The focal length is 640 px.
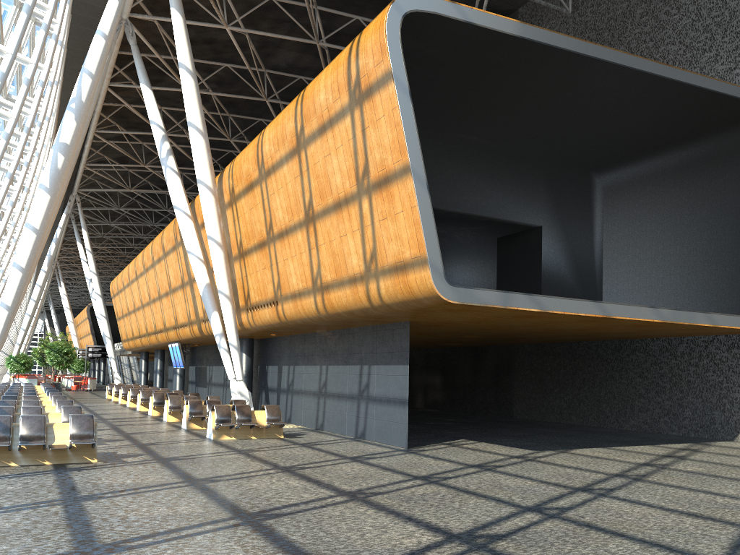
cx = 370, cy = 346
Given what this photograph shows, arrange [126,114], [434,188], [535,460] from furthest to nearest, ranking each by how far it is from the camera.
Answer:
1. [126,114]
2. [434,188]
3. [535,460]

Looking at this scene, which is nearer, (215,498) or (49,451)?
(215,498)

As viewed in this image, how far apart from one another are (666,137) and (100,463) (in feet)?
56.2

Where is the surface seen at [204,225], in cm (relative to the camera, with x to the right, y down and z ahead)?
(-582, -424, 2235)

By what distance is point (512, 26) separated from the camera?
12211 millimetres

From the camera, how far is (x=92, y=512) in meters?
7.69

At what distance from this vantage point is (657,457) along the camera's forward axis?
14.5 metres

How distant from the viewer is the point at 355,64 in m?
11.8

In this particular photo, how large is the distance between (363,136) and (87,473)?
774 cm

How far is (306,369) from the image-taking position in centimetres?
2069

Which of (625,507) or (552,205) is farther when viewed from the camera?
(552,205)

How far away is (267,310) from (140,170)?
3574 cm

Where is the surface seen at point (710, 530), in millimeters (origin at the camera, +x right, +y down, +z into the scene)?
(3978, 2154, 7454)

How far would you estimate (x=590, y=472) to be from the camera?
11938 millimetres

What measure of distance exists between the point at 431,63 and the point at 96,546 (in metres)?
11.3

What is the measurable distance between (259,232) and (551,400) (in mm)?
13972

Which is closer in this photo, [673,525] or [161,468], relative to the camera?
[673,525]

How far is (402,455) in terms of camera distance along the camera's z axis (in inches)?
544

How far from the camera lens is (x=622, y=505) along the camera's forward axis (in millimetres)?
8844

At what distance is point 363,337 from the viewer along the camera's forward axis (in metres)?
17.3

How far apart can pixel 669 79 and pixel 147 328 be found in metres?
29.6

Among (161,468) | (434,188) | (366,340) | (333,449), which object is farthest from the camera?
(434,188)

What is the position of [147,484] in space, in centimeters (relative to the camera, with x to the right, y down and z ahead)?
(-337, 209, 966)
